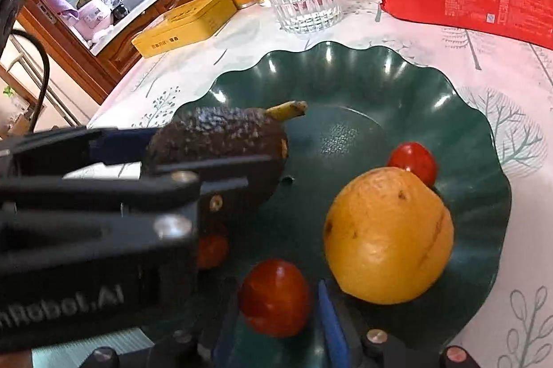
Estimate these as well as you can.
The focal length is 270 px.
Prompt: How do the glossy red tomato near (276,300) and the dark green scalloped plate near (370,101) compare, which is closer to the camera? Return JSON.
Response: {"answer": "glossy red tomato"}

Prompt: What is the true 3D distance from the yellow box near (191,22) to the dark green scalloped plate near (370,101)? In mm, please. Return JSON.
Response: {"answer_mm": 316}

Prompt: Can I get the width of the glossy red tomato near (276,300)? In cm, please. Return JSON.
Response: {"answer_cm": 3.1}

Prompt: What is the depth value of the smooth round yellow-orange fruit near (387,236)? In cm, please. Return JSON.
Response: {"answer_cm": 8.7}

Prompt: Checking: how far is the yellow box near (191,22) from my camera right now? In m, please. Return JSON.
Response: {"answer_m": 0.315}

